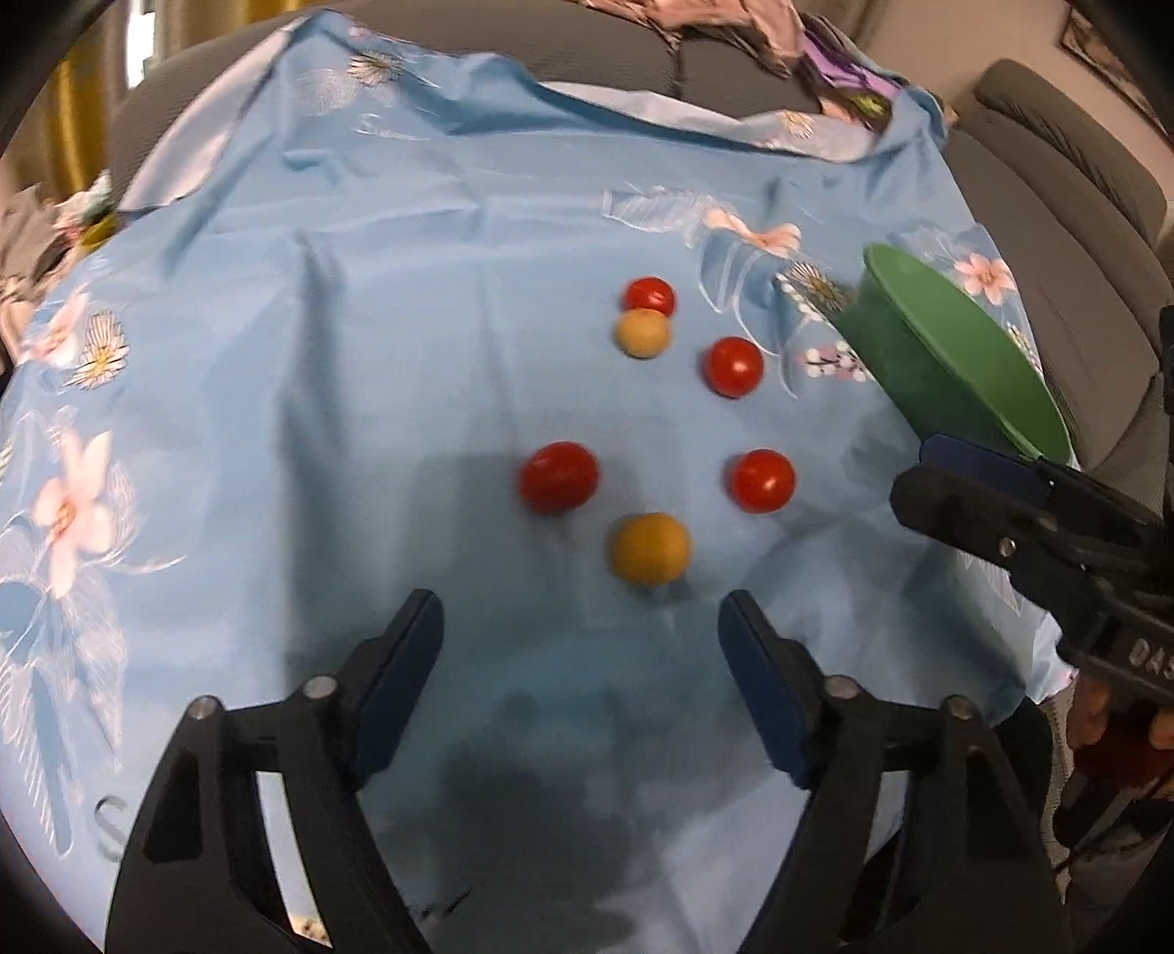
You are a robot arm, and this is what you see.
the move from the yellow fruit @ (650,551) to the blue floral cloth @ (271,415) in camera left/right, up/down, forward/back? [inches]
5.3 to the left; 1.8 up; 0.7 back

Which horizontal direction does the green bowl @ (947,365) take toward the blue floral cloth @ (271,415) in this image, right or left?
left

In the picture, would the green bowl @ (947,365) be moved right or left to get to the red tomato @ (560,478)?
left

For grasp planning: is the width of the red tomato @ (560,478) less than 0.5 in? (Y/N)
N

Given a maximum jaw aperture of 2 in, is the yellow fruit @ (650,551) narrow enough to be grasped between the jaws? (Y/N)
Y

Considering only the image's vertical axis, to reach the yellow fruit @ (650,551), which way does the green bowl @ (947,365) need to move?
down

